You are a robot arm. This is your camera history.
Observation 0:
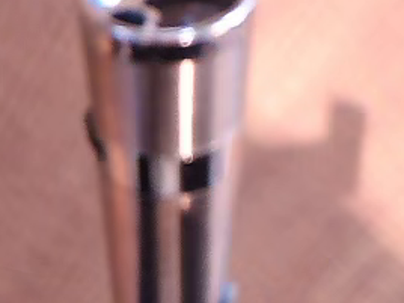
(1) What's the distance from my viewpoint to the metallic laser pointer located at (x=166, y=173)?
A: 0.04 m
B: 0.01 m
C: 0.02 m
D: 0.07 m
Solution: D
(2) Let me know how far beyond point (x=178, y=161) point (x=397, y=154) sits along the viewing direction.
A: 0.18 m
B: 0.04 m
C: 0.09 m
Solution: C
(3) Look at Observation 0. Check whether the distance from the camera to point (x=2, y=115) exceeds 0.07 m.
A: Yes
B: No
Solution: A
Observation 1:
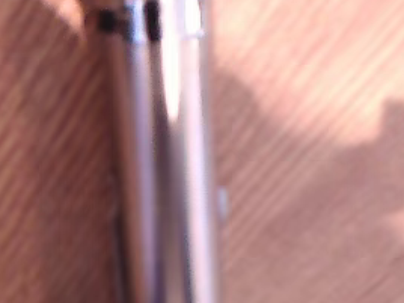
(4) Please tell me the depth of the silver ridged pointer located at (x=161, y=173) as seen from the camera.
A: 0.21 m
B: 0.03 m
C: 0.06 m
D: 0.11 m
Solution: D
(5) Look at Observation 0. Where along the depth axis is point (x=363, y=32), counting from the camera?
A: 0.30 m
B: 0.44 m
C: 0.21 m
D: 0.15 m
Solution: D
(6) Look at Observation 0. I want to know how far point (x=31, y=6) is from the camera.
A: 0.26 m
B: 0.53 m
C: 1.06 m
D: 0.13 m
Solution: D
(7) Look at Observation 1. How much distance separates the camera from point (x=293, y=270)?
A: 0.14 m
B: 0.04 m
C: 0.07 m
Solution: A
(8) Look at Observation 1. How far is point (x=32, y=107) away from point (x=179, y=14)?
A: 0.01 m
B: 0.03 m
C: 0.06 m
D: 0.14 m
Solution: B
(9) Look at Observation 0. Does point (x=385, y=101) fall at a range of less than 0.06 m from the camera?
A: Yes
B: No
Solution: B
